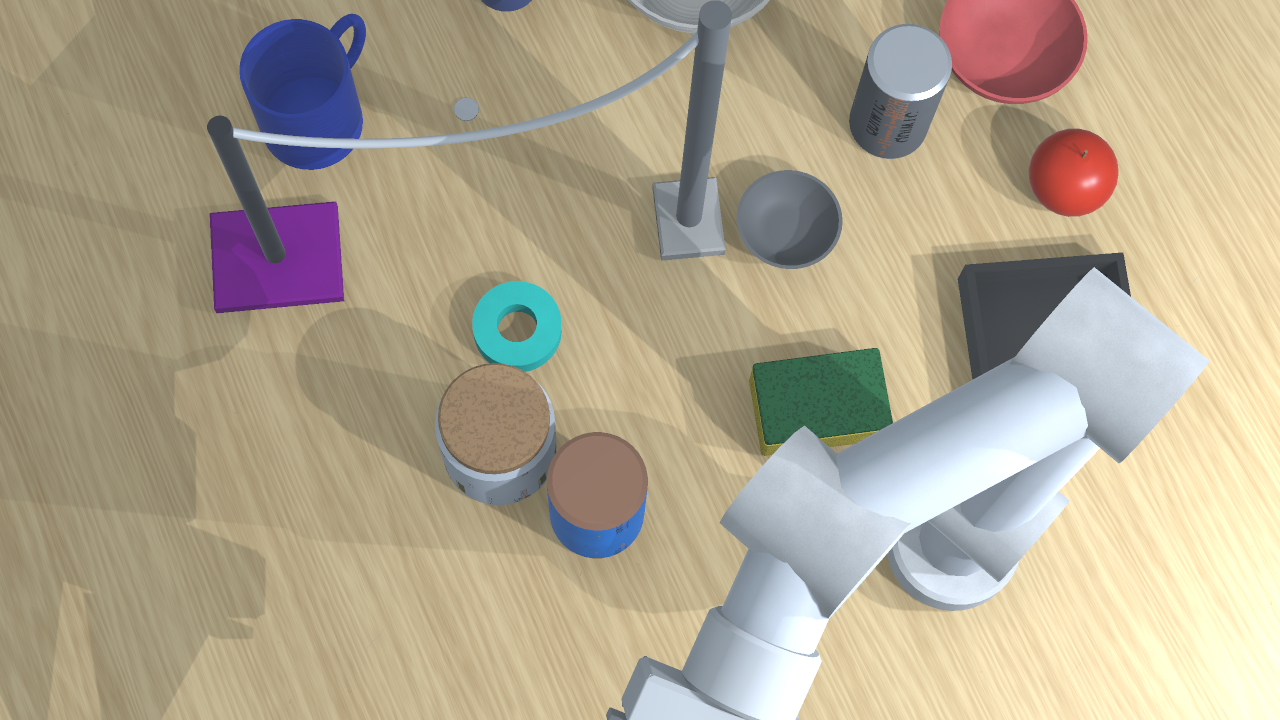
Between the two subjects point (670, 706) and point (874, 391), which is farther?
point (874, 391)

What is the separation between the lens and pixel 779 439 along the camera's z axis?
1.508m

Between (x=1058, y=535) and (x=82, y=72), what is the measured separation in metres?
0.885

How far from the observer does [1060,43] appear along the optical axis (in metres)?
1.646

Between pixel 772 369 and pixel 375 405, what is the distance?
316mm

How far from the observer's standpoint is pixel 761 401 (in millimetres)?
1516

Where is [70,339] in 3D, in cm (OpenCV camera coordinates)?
(-45.5, -1.6, 156.0)

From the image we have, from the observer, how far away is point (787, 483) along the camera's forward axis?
1.097m

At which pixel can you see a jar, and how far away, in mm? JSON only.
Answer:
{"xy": [496, 433], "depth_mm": 1438}

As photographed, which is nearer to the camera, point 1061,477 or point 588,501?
point 1061,477

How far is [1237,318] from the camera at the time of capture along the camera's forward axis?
158.9cm

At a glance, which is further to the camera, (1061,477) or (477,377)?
(477,377)

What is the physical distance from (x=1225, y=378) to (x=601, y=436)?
0.522m

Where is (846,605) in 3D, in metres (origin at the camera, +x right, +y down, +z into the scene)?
(0.160, 0.190, 1.511)

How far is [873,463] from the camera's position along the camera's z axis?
3.612 feet

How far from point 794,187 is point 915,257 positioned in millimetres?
115

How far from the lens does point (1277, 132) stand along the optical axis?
5.379 ft

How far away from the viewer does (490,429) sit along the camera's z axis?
1.438 metres
